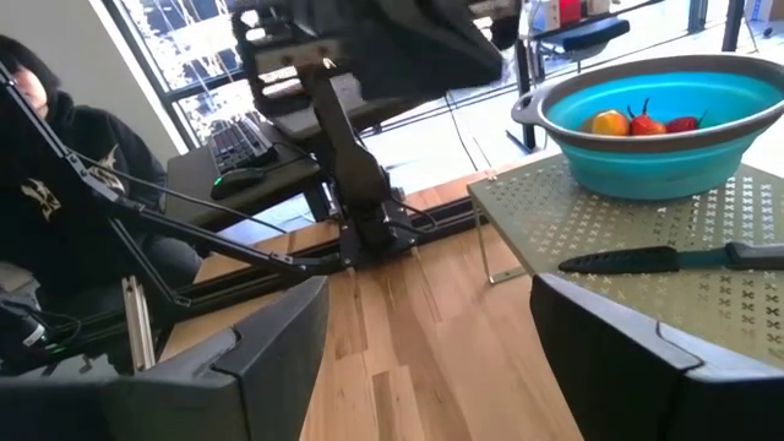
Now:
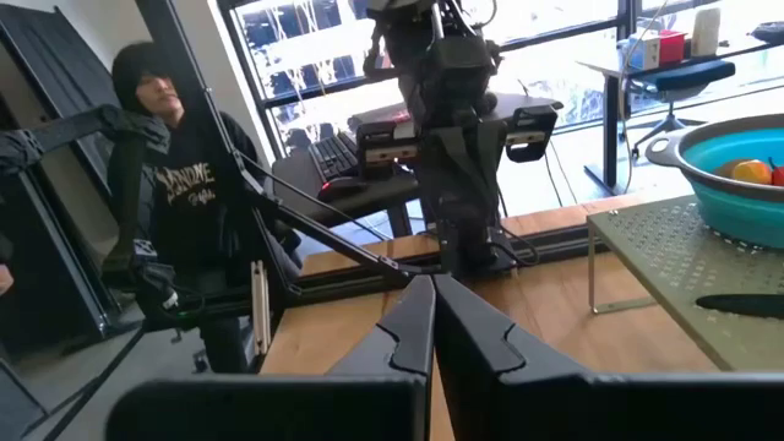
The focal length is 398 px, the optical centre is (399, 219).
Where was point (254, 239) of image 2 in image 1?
[120, 252]
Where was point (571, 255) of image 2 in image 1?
[471, 225]
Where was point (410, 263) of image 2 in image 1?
[308, 255]
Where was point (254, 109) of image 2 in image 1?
[157, 103]
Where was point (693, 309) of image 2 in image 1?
[558, 274]
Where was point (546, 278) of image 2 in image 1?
[447, 252]
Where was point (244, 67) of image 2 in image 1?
[138, 58]
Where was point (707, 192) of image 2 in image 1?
[568, 149]
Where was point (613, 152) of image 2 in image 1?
hidden
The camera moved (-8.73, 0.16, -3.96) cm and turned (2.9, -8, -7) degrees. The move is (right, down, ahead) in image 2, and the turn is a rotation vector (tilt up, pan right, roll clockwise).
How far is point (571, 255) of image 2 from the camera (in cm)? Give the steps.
Same point in image 1: (471, 225)
Lens distortion: small
Without the rotation = (471, 225) rotated by (-2.9, 8, 7) degrees = (528, 258)
Disparity in x = 528 − 571 = -43 px
Pixels from centre = 528 − 399 = 129 px
Depth = (focal length × move right − pixels from centre × move ahead) ÷ disparity = (398 × (-8.73) − 129 × (-3.96)) ÷ (-43) = (-3474.54 − (-510.84)) ÷ (-43) = -2963.7 ÷ (-43) = 68.9 cm
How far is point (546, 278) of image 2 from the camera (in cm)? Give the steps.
Same point in image 1: (447, 252)
Lens distortion: small
Without the rotation = (447, 252) rotated by (-2.9, 8, 7) degrees = (499, 283)
Disparity in x = 499 − 546 = -47 px
Pixels from centre = 499 − 399 = 100 px
Depth = (focal length × move right − pixels from centre × move ahead) ÷ disparity = (398 × (-8.73) − 100 × (-3.96)) ÷ (-47) = (-3474.54 − (-396)) ÷ (-47) = -3078.54 ÷ (-47) = 65.5 cm
